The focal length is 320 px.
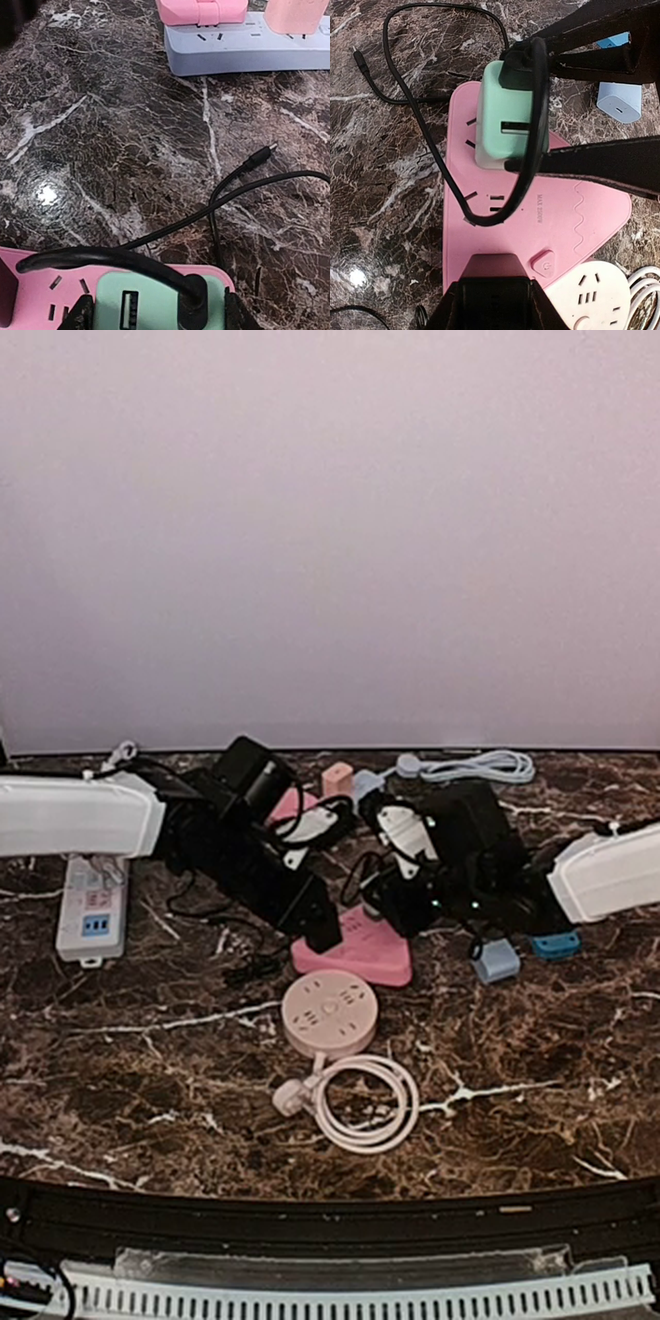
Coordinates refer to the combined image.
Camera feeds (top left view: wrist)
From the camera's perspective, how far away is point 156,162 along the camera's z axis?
197mm

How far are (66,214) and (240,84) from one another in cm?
15.2

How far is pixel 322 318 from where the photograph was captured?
160 millimetres

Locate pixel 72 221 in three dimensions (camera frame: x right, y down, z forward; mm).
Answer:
(-54, 33, 179)

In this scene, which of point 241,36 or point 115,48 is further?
point 115,48

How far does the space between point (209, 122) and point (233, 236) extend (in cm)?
7.7

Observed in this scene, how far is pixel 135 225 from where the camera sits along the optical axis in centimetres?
18.0

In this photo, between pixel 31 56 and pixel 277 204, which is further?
pixel 31 56

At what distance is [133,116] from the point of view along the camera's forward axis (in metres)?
0.211

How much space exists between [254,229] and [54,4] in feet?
0.844

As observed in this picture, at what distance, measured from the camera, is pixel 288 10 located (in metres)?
0.196

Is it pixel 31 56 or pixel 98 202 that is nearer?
pixel 98 202

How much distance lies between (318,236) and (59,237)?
0.512ft

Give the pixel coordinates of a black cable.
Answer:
[284, 176]

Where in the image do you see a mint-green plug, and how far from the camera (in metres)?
(146, 314), 0.087 metres

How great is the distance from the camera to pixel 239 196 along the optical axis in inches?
7.49

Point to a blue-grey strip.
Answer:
(258, 44)

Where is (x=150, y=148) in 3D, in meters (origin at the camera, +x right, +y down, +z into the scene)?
(-0.009, -0.010, 0.201)

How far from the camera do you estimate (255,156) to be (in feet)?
0.636

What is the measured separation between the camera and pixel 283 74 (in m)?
0.235
